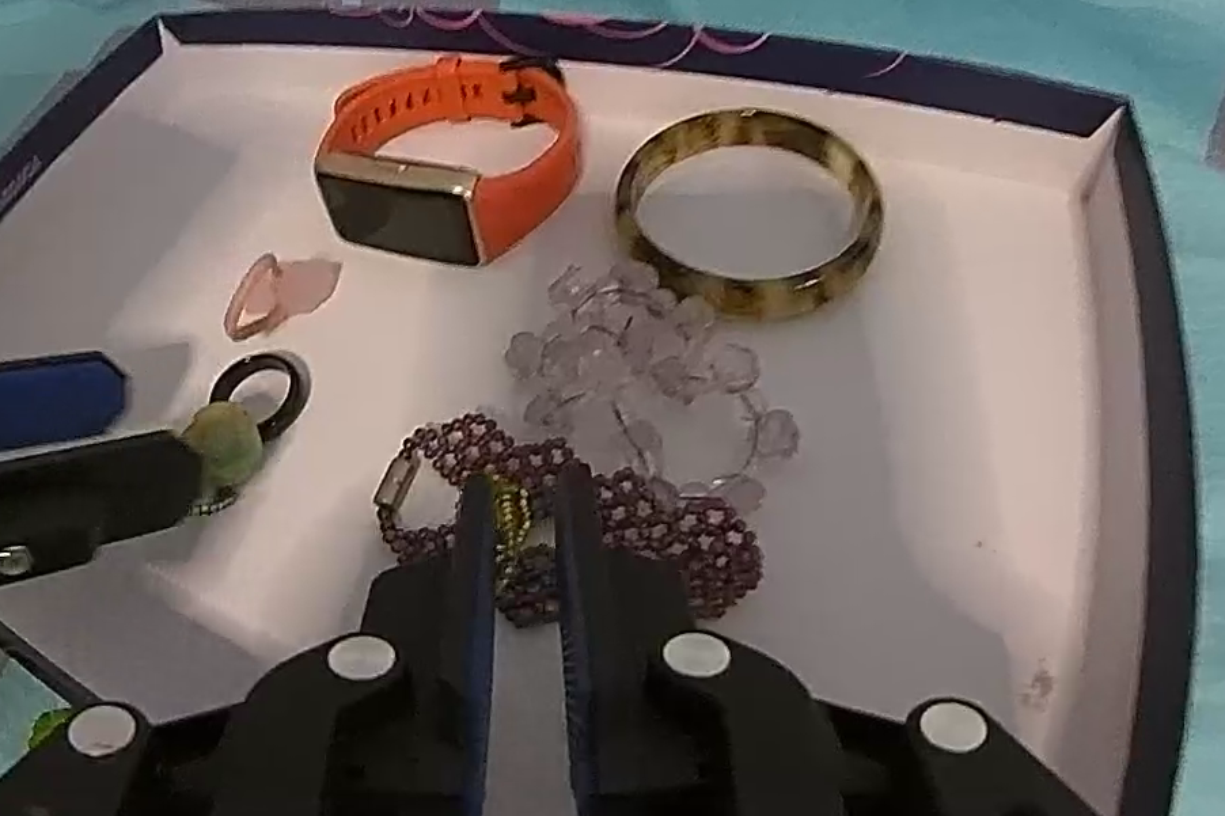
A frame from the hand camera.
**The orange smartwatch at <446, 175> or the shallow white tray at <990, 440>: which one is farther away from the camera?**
My answer is the orange smartwatch.

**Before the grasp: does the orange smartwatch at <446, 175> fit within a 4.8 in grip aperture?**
Yes.

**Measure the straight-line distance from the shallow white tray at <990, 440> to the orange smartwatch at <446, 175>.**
About 12.5 cm, straight-line.

